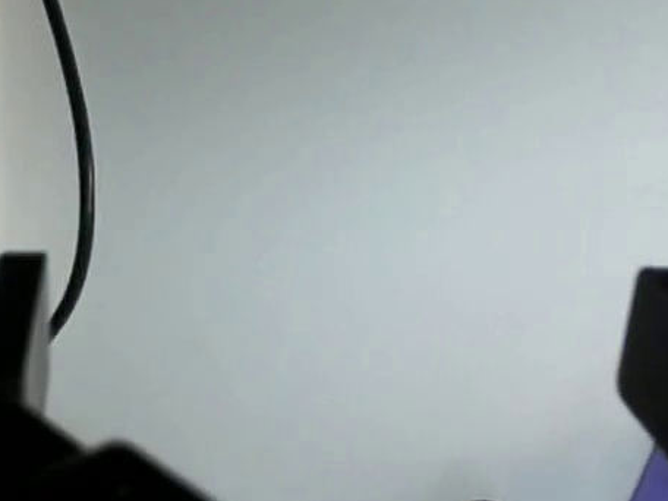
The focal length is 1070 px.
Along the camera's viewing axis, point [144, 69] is 52 centimetres out.
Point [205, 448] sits 63 centimetres from the camera.
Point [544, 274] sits 58 centimetres from the camera.
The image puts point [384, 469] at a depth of 63 centimetres.
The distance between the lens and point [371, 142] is 54 centimetres.
